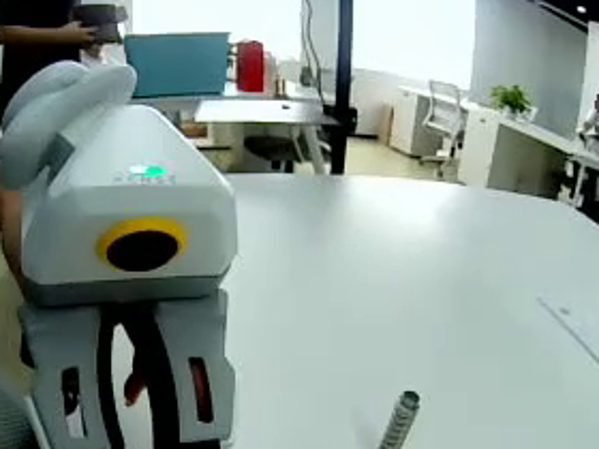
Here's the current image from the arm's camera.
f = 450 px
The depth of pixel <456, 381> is 14.5 in.
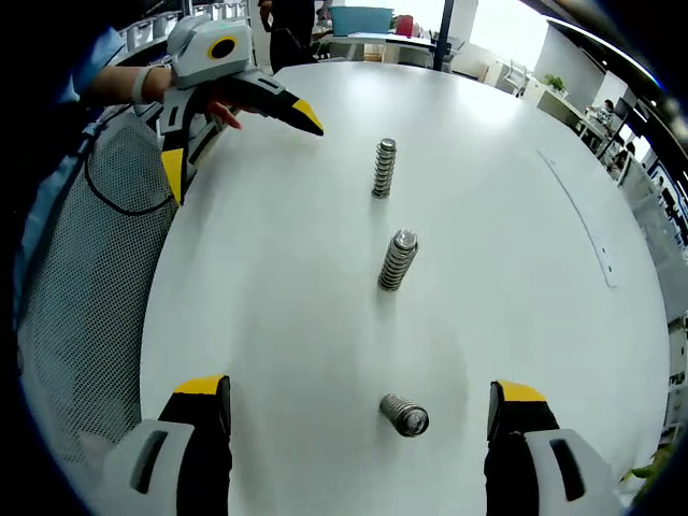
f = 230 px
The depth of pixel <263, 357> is 5.6 in.
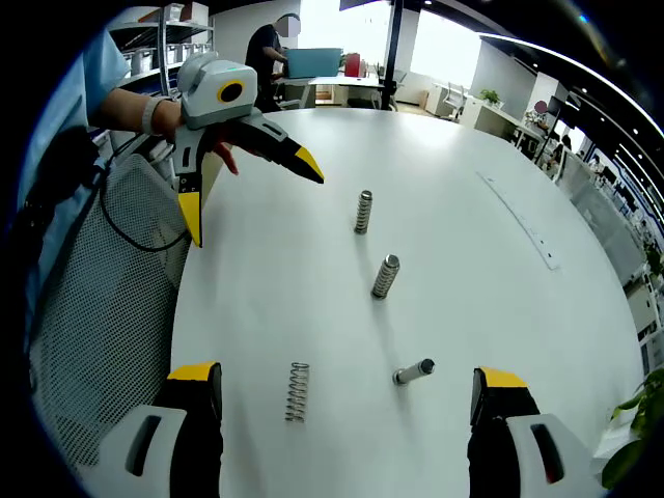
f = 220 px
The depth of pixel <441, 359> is 7.3 in.
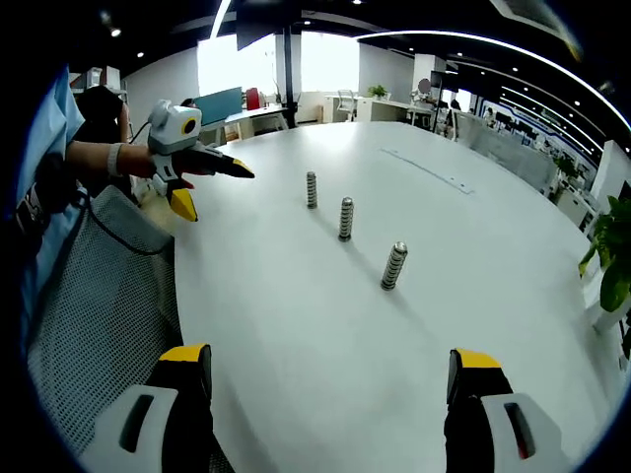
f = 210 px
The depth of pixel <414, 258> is 9.8 in.
